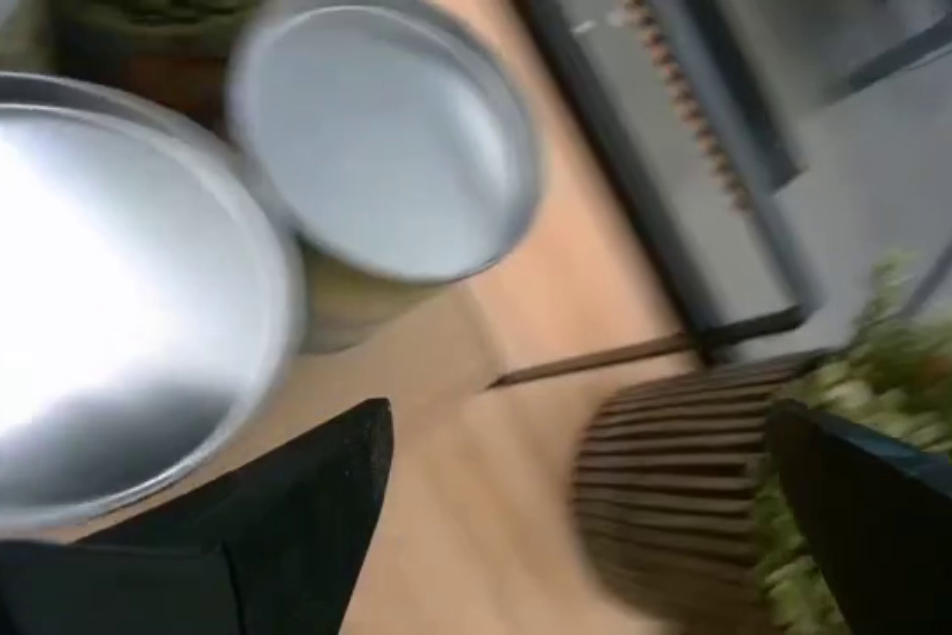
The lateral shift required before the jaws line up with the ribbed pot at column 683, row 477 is 2.0 inches to the right.
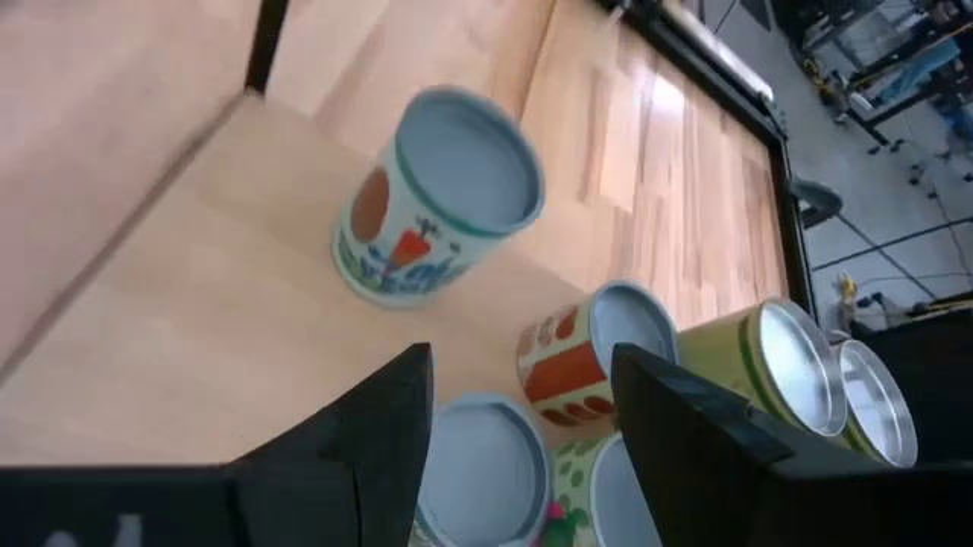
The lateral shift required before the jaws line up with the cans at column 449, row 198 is 0.9 inches to the left.
